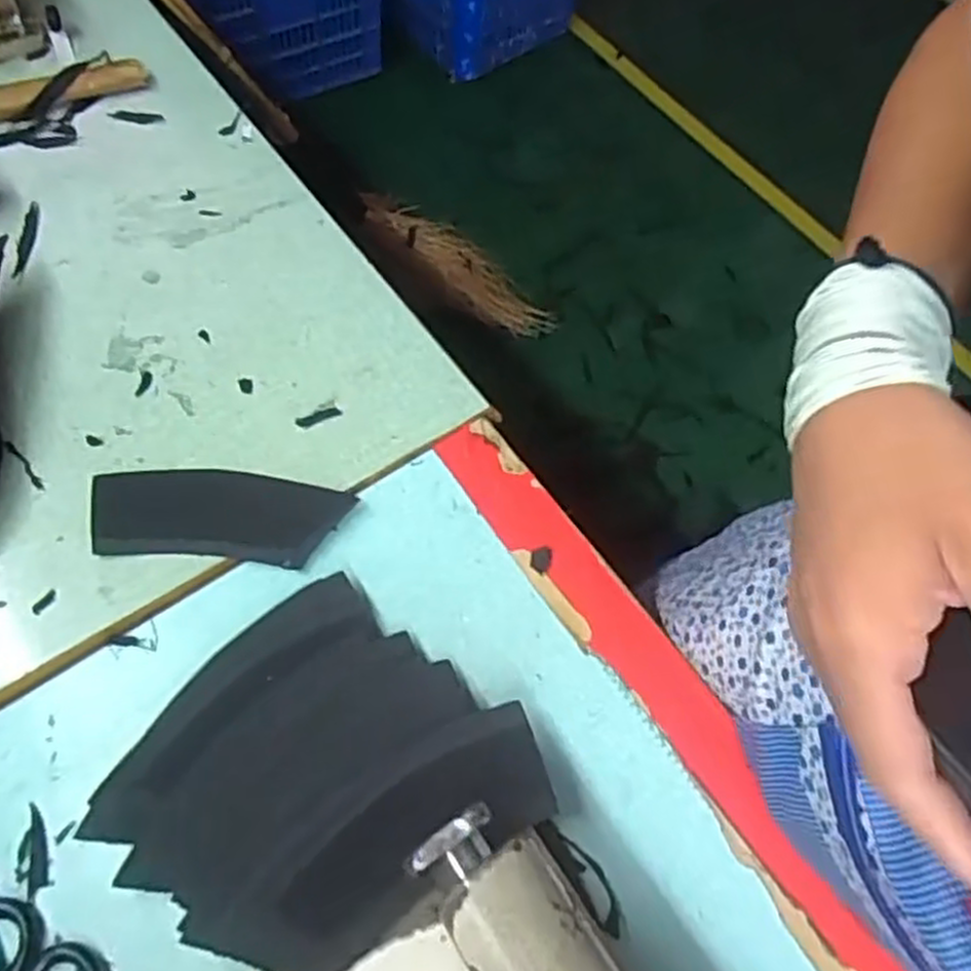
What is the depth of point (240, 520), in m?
0.48
